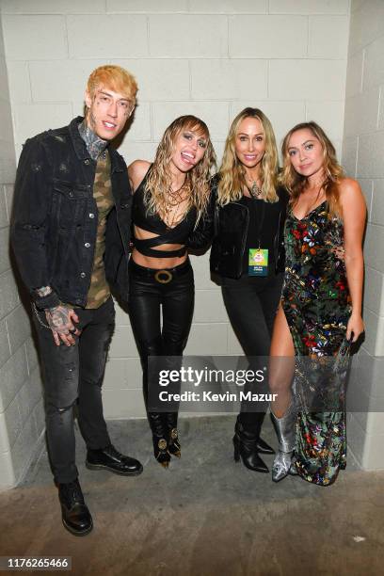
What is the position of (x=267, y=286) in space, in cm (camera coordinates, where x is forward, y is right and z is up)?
(247, 45, 1)

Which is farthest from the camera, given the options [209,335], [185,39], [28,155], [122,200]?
[209,335]

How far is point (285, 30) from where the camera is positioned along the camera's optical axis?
2.60 meters

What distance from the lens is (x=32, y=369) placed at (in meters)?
2.77

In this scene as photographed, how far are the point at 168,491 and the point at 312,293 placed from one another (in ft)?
4.55

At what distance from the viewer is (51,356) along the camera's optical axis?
2.01 metres

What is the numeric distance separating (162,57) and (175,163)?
29.8 inches

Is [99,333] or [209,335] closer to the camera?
[99,333]

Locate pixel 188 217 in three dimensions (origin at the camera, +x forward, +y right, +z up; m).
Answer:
(2.42, -0.02, 0.41)

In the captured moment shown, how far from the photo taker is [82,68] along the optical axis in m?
2.57

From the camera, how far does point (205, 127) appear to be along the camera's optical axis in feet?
7.73

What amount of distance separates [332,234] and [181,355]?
3.94ft

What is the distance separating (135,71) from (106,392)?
2215 mm

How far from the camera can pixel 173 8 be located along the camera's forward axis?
252cm

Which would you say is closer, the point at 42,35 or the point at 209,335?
the point at 42,35

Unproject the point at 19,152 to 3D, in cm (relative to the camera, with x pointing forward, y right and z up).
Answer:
(267, -111, 87)

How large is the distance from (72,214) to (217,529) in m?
1.72

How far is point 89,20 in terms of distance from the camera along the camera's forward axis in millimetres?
2512

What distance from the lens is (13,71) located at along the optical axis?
8.38 ft

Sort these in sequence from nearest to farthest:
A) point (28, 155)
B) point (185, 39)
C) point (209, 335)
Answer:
point (28, 155), point (185, 39), point (209, 335)

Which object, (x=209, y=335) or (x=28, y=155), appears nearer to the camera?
(x=28, y=155)

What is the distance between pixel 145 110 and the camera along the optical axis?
2670 millimetres

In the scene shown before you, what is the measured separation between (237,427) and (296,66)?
91.9 inches
